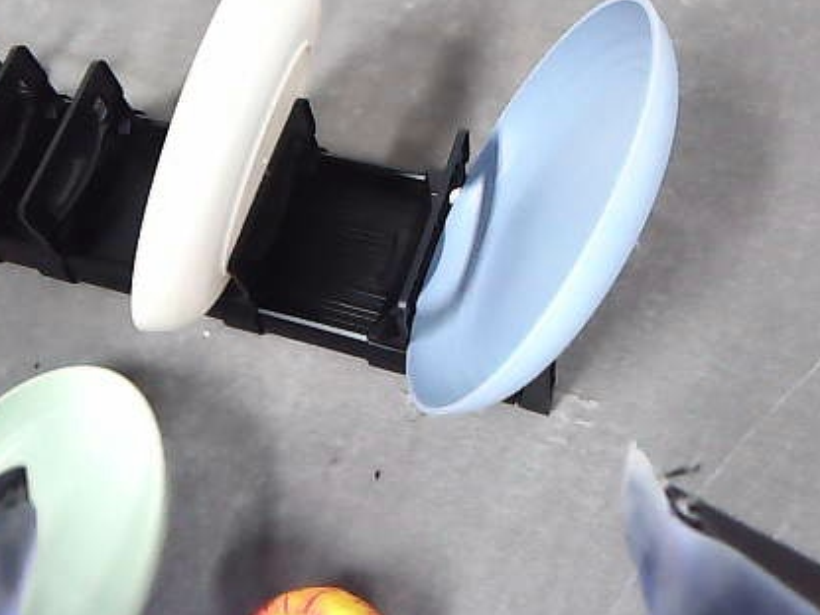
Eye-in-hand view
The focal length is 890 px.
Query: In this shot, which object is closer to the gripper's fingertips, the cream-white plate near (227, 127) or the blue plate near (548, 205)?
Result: The cream-white plate.
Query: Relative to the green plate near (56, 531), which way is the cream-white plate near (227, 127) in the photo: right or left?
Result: Right.
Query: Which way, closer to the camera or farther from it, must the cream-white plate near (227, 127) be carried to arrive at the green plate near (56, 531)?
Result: Farther.
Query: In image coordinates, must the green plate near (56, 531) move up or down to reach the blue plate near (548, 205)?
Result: Up.
